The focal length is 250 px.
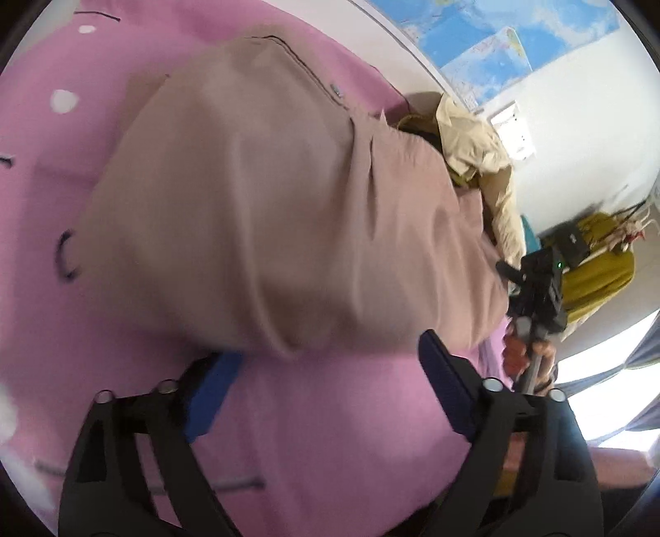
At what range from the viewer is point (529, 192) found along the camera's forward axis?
0.645 metres

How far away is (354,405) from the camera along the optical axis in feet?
0.437

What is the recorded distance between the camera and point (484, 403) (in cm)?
6.0

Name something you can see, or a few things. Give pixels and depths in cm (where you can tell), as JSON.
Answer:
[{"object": "large dusty-pink garment", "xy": [268, 198]}, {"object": "pink bedspread", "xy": [338, 421], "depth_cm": 12.4}]

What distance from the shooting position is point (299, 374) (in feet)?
0.412

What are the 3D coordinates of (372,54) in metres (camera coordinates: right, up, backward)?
(0.067, 0.335, -0.293)

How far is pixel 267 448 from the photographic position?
9.8 centimetres

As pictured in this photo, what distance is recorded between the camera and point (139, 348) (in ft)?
0.268

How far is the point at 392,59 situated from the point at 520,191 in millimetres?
634

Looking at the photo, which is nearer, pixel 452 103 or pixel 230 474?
pixel 230 474

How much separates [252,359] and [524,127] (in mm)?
692

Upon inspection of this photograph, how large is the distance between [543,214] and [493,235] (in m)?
0.709

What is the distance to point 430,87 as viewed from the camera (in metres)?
0.351

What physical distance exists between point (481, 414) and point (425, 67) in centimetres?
47.7

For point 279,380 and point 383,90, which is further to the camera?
point 383,90

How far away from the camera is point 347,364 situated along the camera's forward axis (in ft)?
0.467

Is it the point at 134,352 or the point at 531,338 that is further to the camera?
the point at 531,338

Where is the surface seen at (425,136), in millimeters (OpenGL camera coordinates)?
(155, 210, -352)
